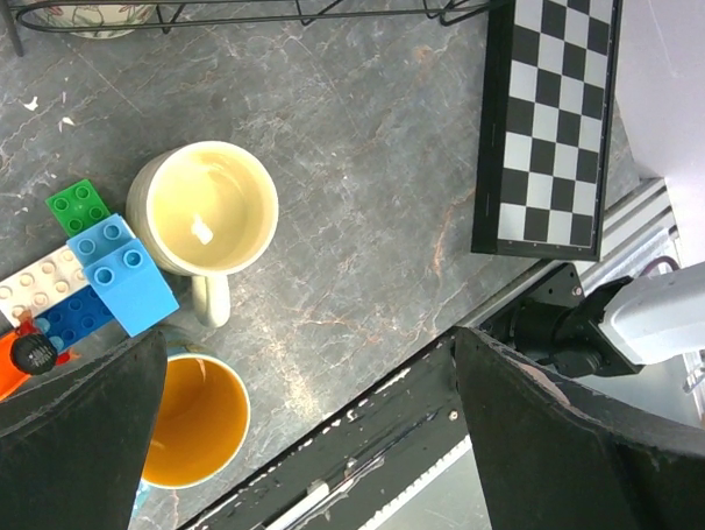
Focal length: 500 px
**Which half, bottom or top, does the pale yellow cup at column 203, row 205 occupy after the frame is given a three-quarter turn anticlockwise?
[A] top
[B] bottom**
A

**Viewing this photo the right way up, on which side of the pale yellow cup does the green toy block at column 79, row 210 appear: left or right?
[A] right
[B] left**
B

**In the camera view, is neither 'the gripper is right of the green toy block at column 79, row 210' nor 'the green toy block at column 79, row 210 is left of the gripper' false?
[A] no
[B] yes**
B

